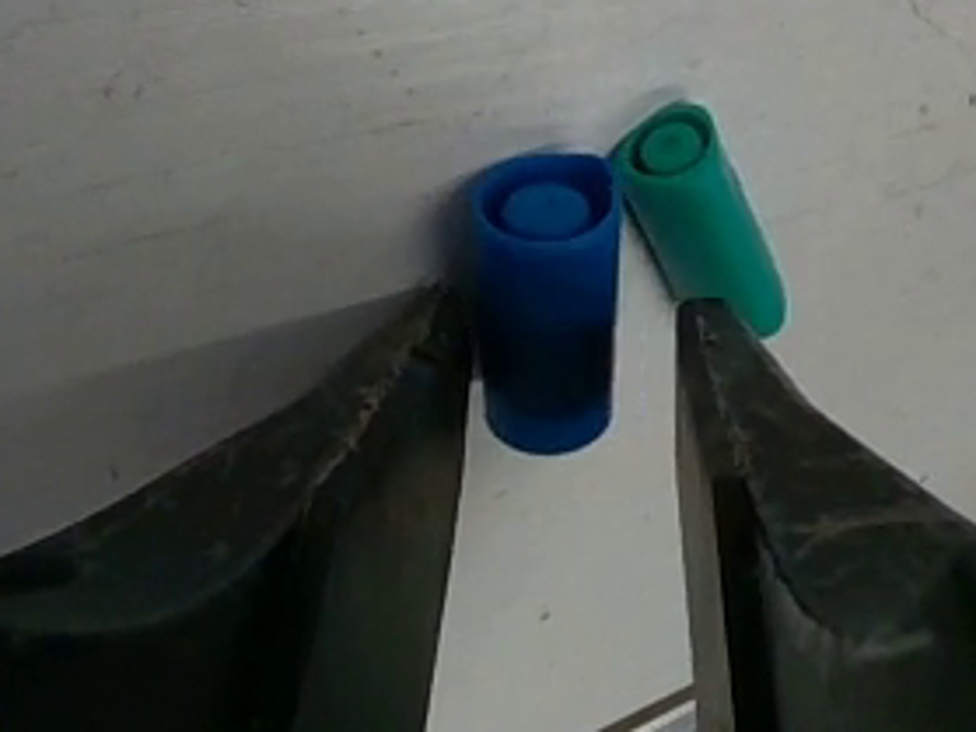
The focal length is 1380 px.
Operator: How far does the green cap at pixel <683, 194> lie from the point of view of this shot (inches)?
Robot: I'd say 5.8 in.
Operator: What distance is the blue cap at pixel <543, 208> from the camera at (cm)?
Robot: The depth is 14.3 cm.
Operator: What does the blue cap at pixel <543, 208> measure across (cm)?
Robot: My estimate is 1.4 cm.
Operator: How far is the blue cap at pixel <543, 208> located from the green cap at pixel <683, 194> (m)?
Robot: About 0.016 m, straight-line.
